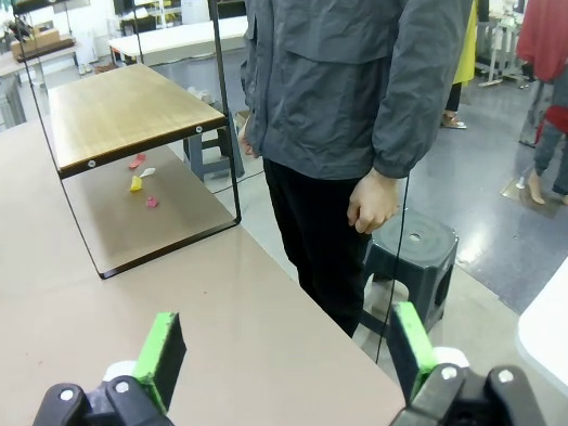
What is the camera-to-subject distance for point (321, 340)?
0.386m

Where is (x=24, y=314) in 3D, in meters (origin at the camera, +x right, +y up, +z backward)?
(-0.324, -0.130, -0.403)

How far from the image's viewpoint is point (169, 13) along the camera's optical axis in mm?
4823

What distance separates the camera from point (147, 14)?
4653 millimetres

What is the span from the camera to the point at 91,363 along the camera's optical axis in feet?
1.170

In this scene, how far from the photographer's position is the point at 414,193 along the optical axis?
81.92 inches

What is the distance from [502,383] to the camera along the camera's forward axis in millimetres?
85

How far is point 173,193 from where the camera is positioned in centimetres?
62.0

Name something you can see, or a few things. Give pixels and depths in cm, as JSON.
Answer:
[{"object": "grey jacket", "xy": [356, 65], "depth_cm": 57.1}, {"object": "shelf", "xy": [129, 110], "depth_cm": 49.5}]

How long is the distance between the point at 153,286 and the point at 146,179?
0.271m

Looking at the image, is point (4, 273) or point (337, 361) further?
point (4, 273)

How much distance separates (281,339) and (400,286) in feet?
3.289

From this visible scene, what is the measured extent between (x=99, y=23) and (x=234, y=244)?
581.9cm

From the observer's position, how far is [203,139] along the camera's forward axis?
228.1 centimetres

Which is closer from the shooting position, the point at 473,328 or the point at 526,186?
the point at 473,328

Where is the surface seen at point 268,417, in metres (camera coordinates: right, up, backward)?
(-0.013, -0.183, -0.317)

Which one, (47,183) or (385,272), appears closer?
(47,183)

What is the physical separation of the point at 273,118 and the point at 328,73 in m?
0.155
